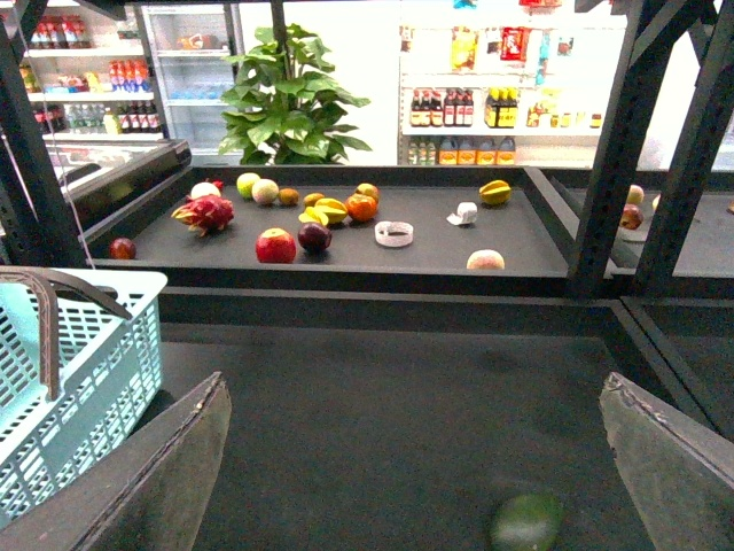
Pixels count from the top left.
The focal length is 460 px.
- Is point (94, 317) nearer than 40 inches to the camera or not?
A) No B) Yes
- B
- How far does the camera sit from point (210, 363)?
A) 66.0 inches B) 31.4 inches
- B
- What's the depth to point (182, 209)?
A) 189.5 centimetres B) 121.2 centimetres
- B
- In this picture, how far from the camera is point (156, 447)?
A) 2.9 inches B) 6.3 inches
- A
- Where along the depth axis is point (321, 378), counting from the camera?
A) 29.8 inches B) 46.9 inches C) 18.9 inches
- A
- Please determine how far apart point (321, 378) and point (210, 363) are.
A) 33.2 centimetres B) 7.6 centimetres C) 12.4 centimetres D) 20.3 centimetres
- D
